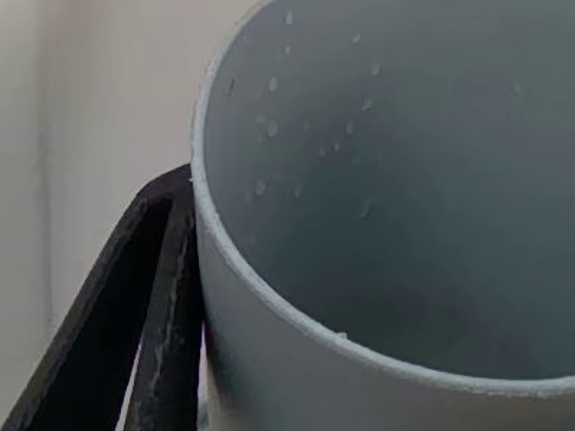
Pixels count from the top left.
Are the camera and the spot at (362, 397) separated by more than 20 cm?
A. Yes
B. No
B
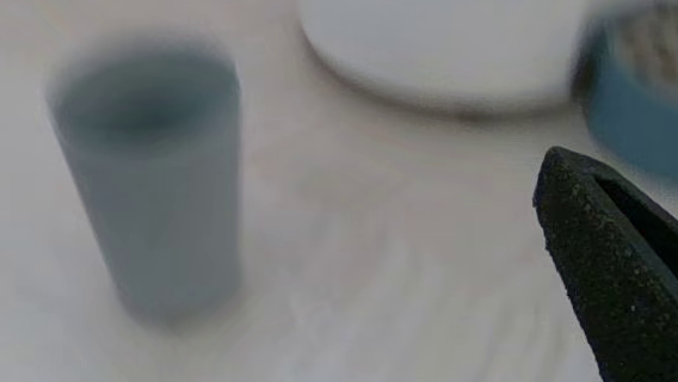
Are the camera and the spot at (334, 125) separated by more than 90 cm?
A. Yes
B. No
B
